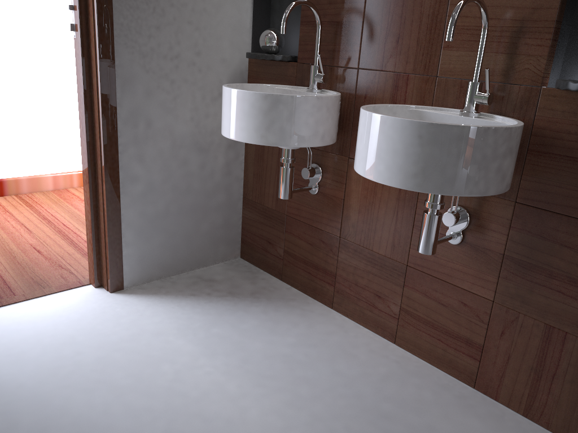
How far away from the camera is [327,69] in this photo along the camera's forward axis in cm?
186

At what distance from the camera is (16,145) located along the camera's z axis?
3.12 metres

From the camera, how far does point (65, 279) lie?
7.00 feet

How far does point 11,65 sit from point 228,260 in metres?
1.84

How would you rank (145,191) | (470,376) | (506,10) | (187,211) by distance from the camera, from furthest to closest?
(187,211)
(145,191)
(470,376)
(506,10)

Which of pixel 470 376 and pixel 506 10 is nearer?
pixel 506 10

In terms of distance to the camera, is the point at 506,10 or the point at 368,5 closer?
the point at 506,10

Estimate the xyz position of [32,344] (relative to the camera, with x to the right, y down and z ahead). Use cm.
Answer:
(-86, 43, 168)

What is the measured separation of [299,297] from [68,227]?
1394 millimetres

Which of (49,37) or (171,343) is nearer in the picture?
(171,343)

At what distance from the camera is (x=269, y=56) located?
197 centimetres

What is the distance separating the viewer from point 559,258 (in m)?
1.36

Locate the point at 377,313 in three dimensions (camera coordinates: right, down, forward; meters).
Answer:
(0.33, 0.36, 1.88)

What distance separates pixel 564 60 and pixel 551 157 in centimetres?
28

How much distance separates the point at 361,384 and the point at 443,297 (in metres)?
0.39

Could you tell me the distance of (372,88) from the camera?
1725mm

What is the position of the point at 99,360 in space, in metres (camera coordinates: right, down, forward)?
(-0.62, 0.47, 1.63)

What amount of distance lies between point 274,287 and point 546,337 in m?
1.12

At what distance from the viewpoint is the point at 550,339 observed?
141cm

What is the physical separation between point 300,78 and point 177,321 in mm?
1056

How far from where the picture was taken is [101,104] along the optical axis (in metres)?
1.82

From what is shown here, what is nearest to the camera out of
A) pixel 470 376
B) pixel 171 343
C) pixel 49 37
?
pixel 470 376

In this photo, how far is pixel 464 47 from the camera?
146 centimetres
